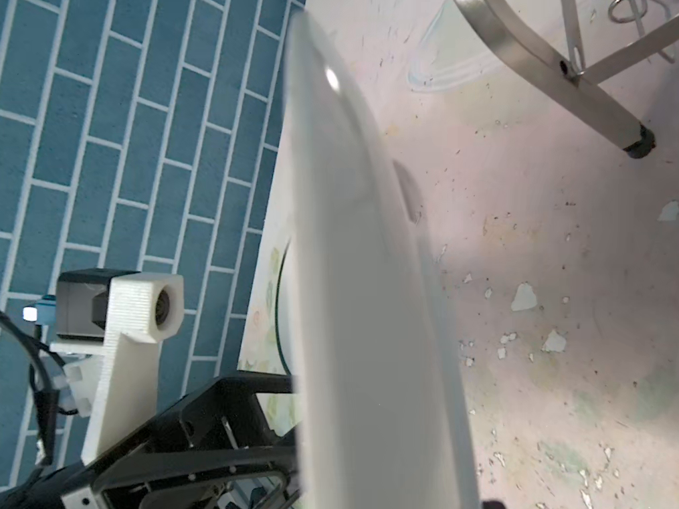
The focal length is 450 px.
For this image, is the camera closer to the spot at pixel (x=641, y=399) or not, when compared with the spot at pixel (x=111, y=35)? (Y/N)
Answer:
Y
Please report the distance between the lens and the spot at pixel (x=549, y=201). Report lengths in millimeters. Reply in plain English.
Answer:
It's 268 mm away.
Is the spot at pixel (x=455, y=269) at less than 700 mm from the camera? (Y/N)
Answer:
Y
